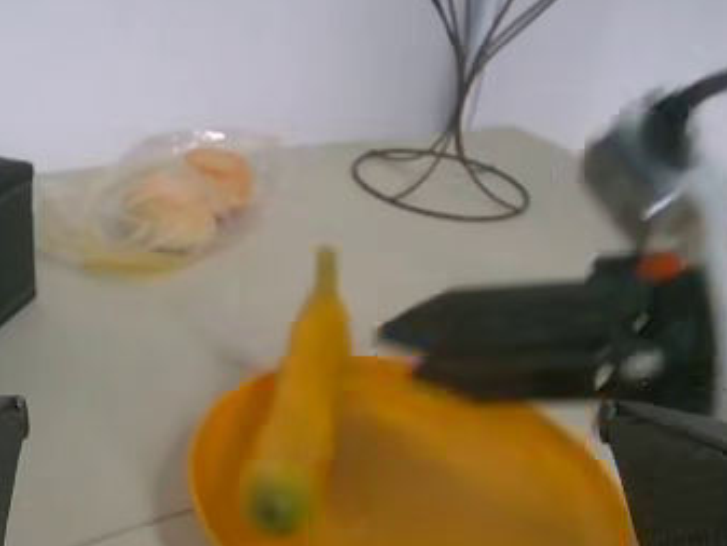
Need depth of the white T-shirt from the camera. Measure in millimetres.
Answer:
No white T-shirt in view, so I can't say.
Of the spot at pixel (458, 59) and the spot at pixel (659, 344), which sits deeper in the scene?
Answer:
Probably the spot at pixel (458, 59).
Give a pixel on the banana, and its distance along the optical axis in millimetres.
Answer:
(294, 404), 371mm
